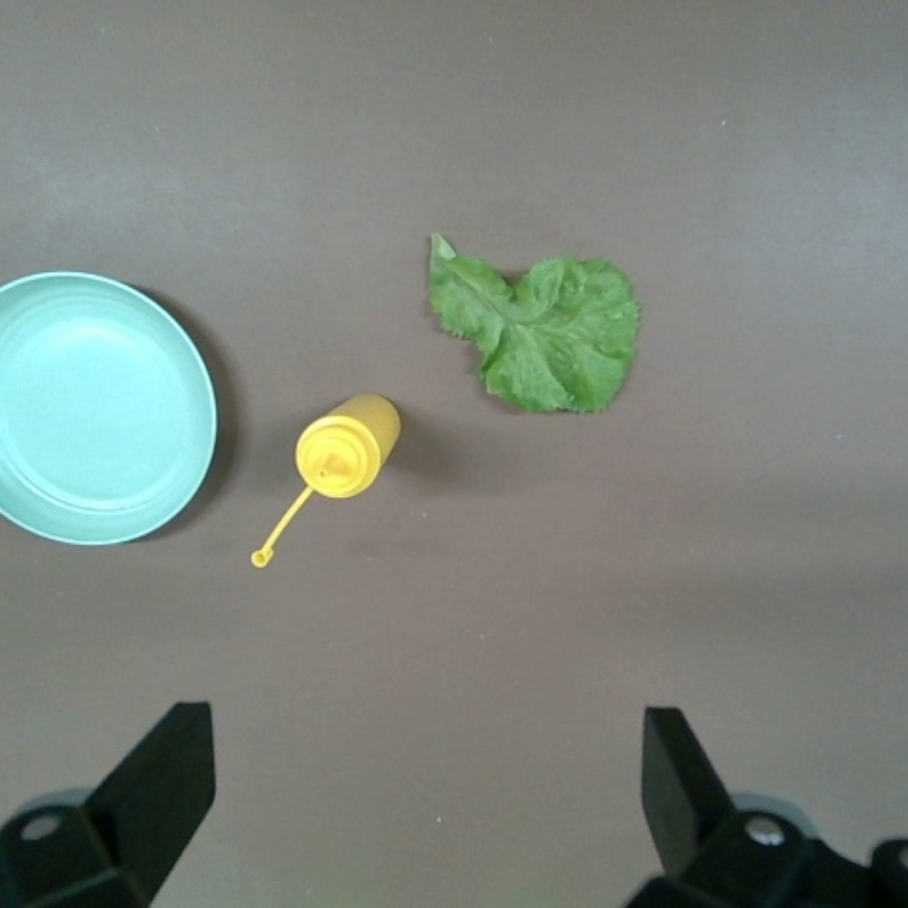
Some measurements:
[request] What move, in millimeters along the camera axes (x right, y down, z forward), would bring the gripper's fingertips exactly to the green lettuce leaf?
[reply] (60, -147, 366)
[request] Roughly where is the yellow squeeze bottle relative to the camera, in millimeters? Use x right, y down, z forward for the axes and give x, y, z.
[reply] (-74, -6, 401)
